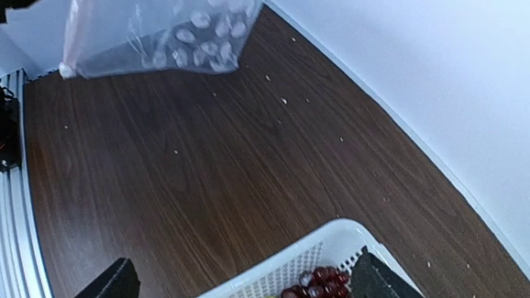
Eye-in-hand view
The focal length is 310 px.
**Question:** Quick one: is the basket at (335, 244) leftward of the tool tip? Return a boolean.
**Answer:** False

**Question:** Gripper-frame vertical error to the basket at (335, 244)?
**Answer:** 8.3 inches down

